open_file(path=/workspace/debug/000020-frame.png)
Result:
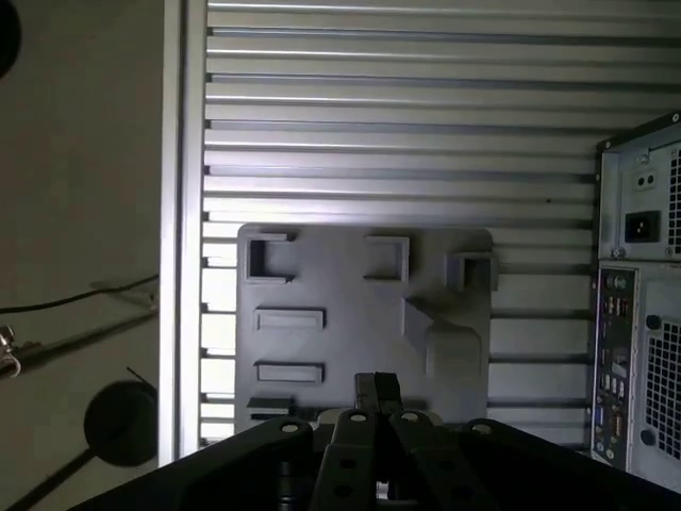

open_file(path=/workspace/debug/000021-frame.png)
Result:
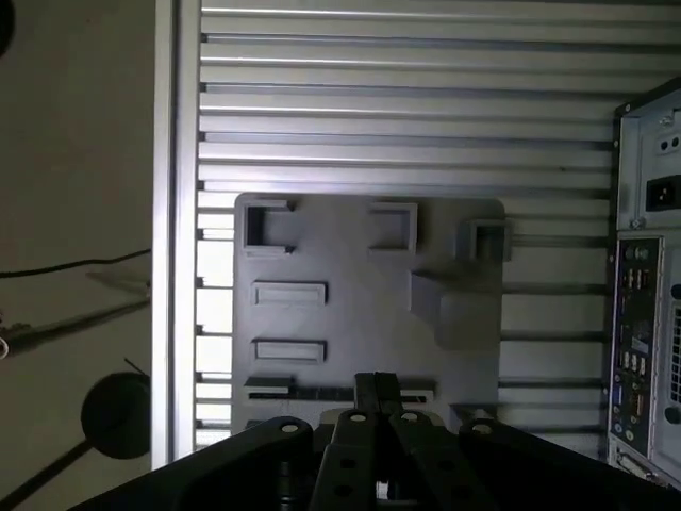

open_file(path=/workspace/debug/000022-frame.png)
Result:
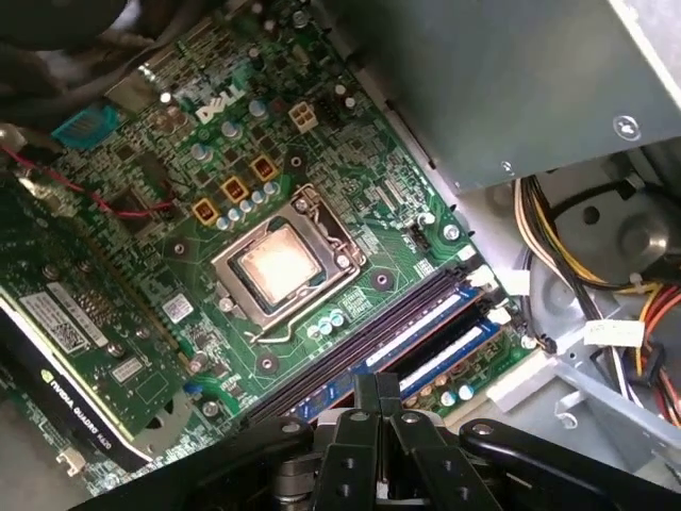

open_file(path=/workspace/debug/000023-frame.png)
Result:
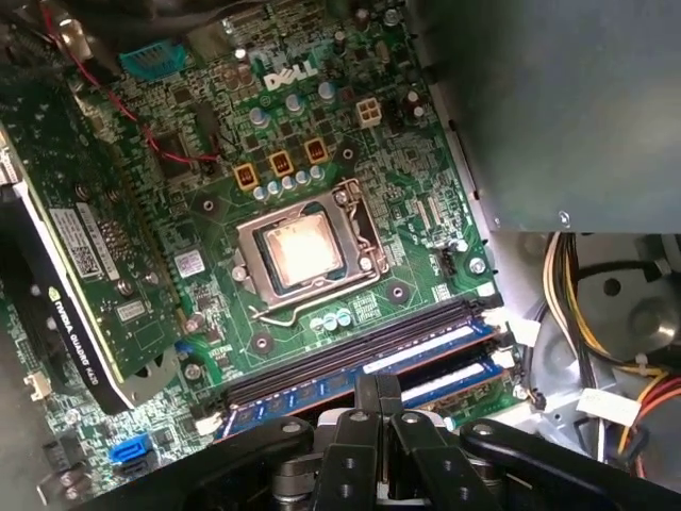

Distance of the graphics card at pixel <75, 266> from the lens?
144 mm

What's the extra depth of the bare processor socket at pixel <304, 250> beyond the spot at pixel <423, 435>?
103 mm

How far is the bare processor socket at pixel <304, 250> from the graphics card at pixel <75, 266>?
99 mm

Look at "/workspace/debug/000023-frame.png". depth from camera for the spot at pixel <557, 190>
150 mm

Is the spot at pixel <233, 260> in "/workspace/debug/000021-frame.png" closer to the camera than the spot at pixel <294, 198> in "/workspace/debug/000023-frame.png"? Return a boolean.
false

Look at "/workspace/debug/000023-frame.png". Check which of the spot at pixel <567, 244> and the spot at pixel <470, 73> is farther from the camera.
the spot at pixel <567, 244>

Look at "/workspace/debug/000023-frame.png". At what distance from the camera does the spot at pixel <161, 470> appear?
88 mm

